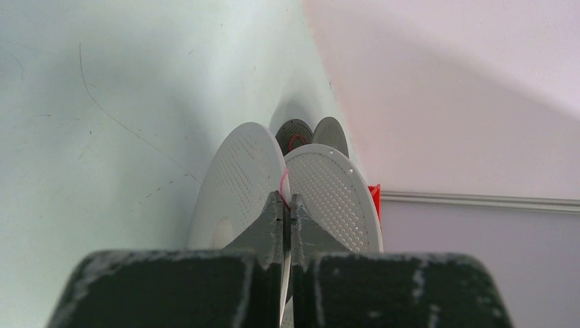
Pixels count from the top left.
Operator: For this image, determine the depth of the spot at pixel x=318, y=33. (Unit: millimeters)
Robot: It's about 591 mm away.
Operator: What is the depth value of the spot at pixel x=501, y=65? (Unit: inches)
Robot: Close to 22 in.
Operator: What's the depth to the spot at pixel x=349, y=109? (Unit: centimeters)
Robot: About 75 cm from the camera.
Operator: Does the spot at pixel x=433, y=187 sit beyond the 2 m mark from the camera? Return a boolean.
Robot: False
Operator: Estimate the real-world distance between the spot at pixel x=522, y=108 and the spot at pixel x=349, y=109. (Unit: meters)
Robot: 0.37 m
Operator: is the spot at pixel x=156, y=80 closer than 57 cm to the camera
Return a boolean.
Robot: True
